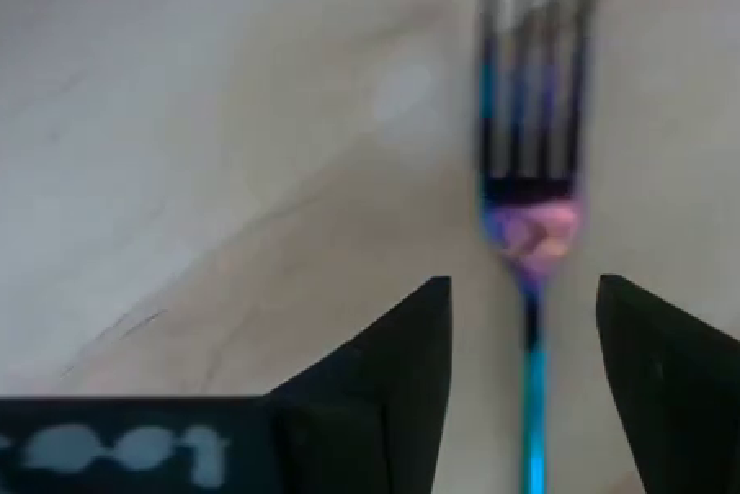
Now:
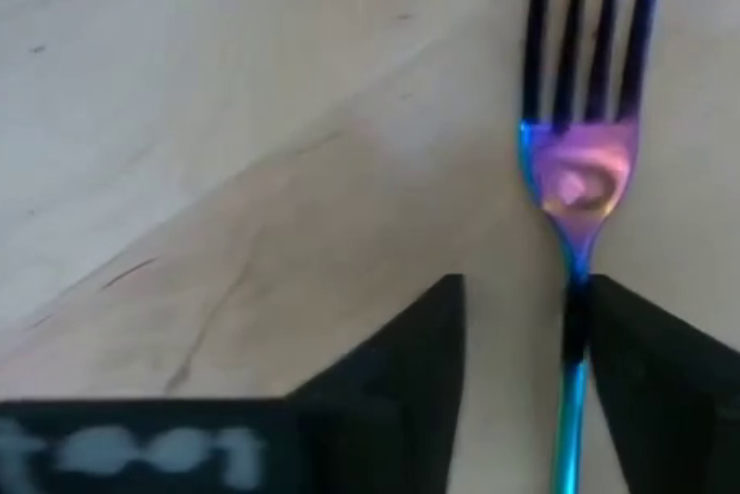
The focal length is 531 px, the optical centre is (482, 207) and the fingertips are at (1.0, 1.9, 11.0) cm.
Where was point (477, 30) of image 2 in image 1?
[440, 97]
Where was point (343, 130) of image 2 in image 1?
[328, 188]
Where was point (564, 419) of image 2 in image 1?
[527, 424]
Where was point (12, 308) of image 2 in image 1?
[41, 358]
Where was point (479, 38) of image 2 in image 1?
[443, 103]
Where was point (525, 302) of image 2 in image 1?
[492, 333]
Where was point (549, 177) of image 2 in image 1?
[508, 226]
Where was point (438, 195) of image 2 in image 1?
[413, 244]
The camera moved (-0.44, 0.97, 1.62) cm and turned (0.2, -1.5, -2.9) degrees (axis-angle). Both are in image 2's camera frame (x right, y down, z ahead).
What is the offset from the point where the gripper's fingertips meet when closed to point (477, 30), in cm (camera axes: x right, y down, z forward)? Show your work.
Same point in image 1: (440, 97)
Lens distortion: small
Without the rotation = (440, 97) rotated by (-0.2, 1.5, 2.9) degrees = (460, 97)
Disparity in y = 97 - 30 = 67 px
Pixels from centre = 97 - 207 = -110 px
Depth = (focal length * move down - pixels from centre * move ahead) / disparity = (531 * 0.97 - (-110) * 1.62) / 67 = (515.07 - (-178.2)) / 67 = 693.27 / 67 = 10.3 cm
Right of the camera = (x - centre x) * depth / focal length = (477 - 482) * 10.3 / 531 = -0.1 cm
Down from the camera = (y - centre y) * depth / focal length = (30 - 207) * 10.3 / 531 = -3.4 cm
Offset = (right, down, depth) - fingertips = (-0.1, -3.4, 10.3) - (1.0, 1.9, 11.0) = (-1.1, -5.3, -0.7) cm
Is that point where the fingertips would close? no
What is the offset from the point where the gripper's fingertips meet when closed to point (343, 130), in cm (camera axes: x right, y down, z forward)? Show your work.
Same point in image 1: (328, 188)
Lens distortion: small
Without the rotation = (328, 188) rotated by (-0.2, 1.5, 2.9) degrees = (344, 183)
Disparity in y = 183 - 130 = 53 px
Pixels from centre = 183 - 207 = -24 px
Depth = (focal length * move down - pixels from centre * move ahead) / disparity = (531 * 0.97 - (-24) * 1.62) / 53 = (515.07 - (-38.88)) / 53 = 553.95 / 53 = 10.5 cm
Right of the camera = (x - centre x) * depth / focal length = (343 - 482) * 10.5 / 531 = -2.7 cm
Down from the camera = (y - centre y) * depth / focal length = (130 - 207) * 10.5 / 531 = -1.5 cm
Offset = (right, down, depth) - fingertips = (-2.7, -1.5, 10.5) - (1.0, 1.9, 11.0) = (-3.7, -3.4, -0.5) cm
Is that point where the fingertips would close? no
